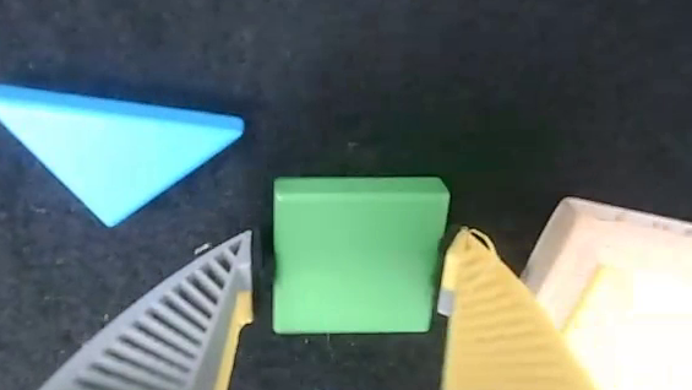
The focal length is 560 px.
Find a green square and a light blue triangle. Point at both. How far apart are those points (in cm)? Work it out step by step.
Green square: pixel (358, 255), depth ≈ 11.2 cm
Light blue triangle: pixel (110, 141), depth ≈ 10.0 cm
Offset in the image plane ≈ 5.1 cm
Depth offset = 11.2 − 10.0 = 1.2 cm
Distance = √(offset in the image plane² + depth offset²) = √(5.1² + 1.2²) = 5.2 cm
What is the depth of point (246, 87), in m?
0.10
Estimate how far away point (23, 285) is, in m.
0.12
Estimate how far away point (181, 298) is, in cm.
10.2
